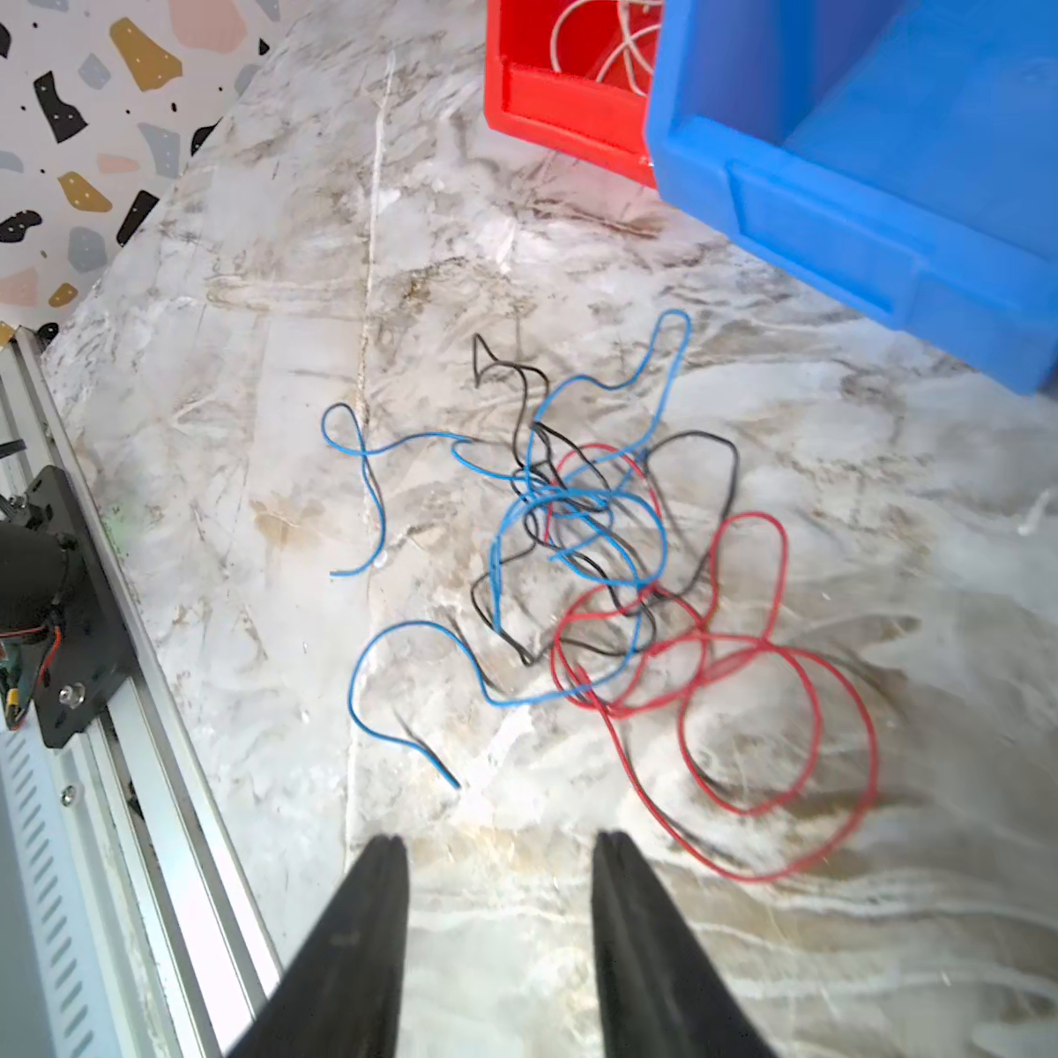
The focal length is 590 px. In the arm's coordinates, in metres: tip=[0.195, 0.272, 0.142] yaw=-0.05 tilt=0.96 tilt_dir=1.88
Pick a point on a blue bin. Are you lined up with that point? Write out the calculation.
Blue bin: pixel (968, 160)
Where the gripper would land if it went straight down: (668, 832)
Error right in the picture ≈ 0.135 m
Error up in the picture ≈ 0.218 m
Picture right, in the arm's axes = (cos(yaw), sin(yaw)) = (cos(-0.05), sin(-0.05)) = (0.999, -0.050)
Picture up, in the arm's axes = (-sin(yaw), cos(yaw)) = (0.050, 0.999)
Move = error right × picture right + error up × picture up = 0.135 × (0.999, -0.050) + 0.218 × (0.050, 0.999) = (0.146, 0.211) m
New position = tip + move = (0.195, 0.272) + (0.146, 0.211) = (0.341, 0.483) m
Length of the move = √(0.146² + 0.211²) = 0.257 m
Lined up (within 0.02 m)? 0.257 ≥ 0.02, so no
